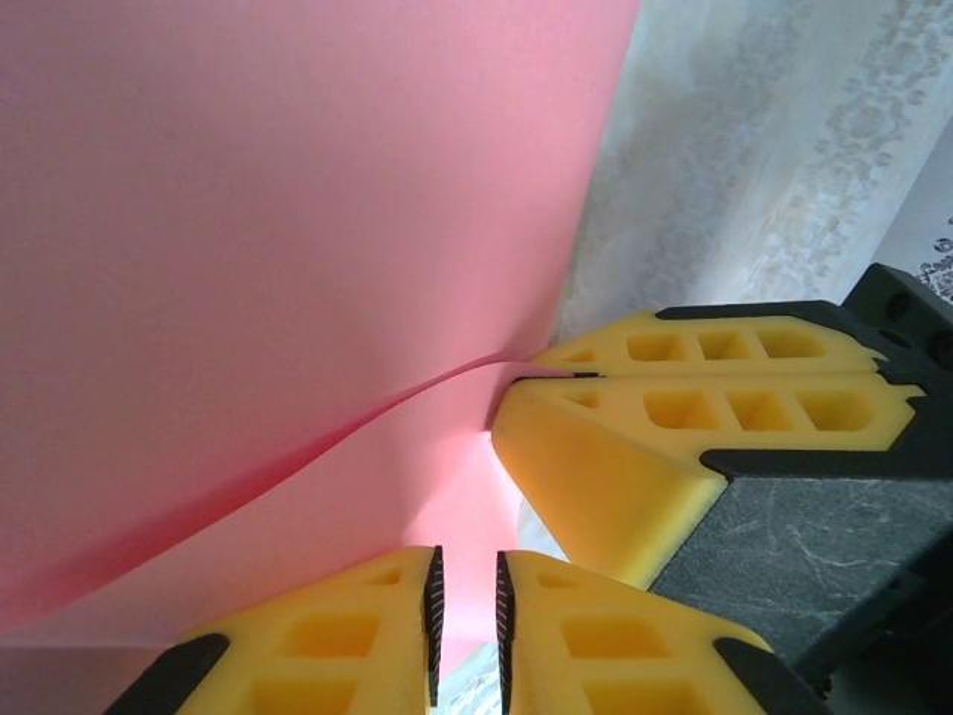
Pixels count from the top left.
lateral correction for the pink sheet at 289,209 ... Left
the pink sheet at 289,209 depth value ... 0.060 m
